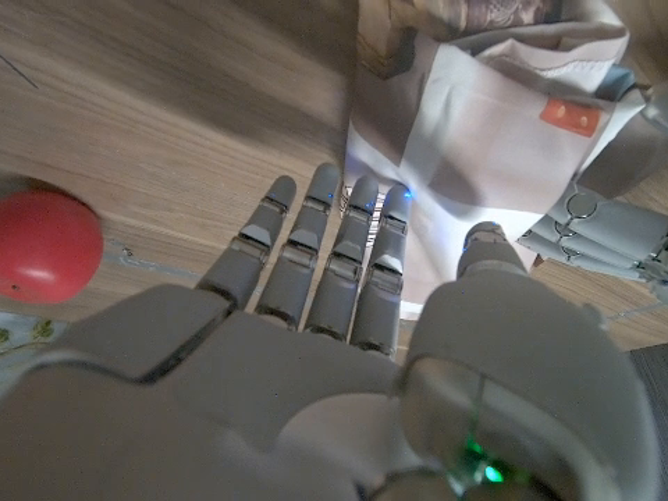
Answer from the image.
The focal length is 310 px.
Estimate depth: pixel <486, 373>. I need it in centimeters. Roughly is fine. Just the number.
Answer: 5
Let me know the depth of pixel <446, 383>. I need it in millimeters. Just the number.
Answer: 47
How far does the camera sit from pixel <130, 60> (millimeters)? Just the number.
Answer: 167
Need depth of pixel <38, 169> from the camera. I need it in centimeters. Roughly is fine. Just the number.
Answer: 23
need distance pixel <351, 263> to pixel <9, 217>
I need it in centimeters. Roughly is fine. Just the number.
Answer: 25
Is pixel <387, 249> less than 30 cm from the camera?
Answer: yes
